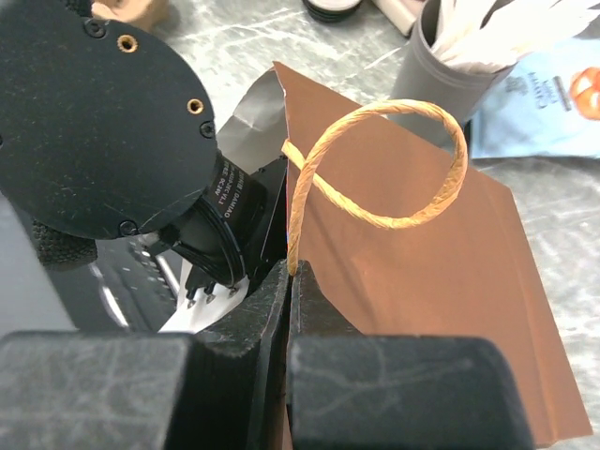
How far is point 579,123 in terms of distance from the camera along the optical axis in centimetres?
44.6

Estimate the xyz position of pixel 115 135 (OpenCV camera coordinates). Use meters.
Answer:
(-0.050, -0.023, 0.095)

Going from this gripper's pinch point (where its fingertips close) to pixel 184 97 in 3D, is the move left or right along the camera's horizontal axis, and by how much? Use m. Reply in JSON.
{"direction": "left", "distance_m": 0.029}

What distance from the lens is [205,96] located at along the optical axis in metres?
0.105

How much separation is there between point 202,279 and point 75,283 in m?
0.331

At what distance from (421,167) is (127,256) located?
1.254 ft

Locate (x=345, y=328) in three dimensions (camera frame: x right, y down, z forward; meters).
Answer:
(0.008, 0.023, 0.081)

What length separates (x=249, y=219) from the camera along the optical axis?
0.188 metres

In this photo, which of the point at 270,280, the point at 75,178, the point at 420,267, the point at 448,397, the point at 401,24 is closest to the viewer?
the point at 448,397

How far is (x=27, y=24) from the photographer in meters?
0.082

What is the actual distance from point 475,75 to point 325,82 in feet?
0.742

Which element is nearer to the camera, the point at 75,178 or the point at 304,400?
the point at 304,400

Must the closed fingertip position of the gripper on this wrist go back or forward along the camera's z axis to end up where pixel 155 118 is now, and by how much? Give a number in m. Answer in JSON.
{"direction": "back", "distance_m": 0.050}

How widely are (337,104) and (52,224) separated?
0.487 ft

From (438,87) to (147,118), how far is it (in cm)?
33.5

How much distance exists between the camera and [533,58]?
0.490 meters

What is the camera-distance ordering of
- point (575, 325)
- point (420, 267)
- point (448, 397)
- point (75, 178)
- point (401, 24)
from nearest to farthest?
point (448, 397), point (75, 178), point (420, 267), point (575, 325), point (401, 24)

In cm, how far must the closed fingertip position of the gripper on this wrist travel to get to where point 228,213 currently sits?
5.0

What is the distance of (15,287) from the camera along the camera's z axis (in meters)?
0.449

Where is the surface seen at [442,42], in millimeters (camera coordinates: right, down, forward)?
(135, -179, 362)

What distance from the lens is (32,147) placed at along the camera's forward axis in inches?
3.40

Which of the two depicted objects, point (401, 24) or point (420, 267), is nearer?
point (420, 267)

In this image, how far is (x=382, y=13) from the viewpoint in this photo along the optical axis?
53.1 cm

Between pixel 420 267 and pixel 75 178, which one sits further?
pixel 420 267

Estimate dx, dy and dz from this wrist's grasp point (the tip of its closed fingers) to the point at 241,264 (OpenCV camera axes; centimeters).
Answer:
(-2.7, 0.2, 3.3)

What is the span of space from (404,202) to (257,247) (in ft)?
0.266

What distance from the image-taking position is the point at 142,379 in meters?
0.031
